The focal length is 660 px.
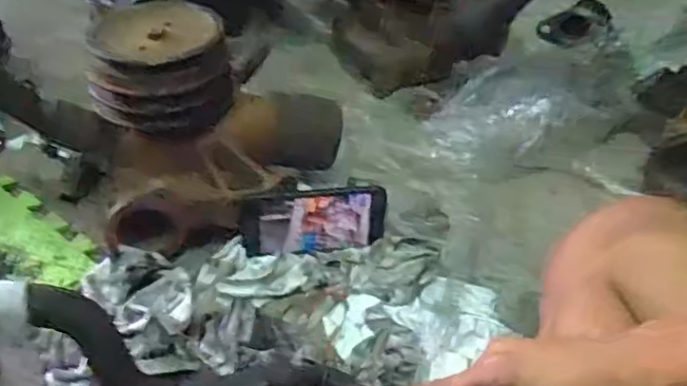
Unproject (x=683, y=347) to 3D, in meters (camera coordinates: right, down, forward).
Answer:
(0.211, 0.099, 0.443)

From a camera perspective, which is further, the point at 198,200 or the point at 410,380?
the point at 198,200

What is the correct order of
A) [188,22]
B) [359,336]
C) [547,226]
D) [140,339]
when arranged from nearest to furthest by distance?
[140,339]
[359,336]
[188,22]
[547,226]

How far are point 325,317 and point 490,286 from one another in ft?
0.60

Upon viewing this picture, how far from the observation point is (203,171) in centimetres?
72.5

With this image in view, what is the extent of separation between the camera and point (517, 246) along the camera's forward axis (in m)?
0.79

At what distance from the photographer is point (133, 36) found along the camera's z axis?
69.5 centimetres

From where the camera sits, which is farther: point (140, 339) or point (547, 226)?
point (547, 226)

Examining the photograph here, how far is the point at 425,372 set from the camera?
0.61m

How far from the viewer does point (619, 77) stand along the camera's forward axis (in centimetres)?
89.2

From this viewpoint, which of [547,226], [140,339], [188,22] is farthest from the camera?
[547,226]

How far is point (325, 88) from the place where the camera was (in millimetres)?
1005

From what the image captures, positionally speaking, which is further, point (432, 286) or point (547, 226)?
point (547, 226)

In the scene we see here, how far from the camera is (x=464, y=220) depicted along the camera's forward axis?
0.78 m

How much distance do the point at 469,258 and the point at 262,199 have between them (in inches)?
9.23

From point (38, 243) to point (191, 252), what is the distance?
0.18 meters

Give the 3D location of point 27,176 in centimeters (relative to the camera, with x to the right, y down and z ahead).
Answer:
(-41.2, -2.2, 82.5)

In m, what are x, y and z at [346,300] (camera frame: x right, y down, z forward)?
(0.001, 0.113, 0.695)

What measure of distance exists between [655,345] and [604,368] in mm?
37

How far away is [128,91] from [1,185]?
0.872 feet

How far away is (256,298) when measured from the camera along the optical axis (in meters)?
0.69

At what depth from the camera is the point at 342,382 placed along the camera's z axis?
55.9 centimetres

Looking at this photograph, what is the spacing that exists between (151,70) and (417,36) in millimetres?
418
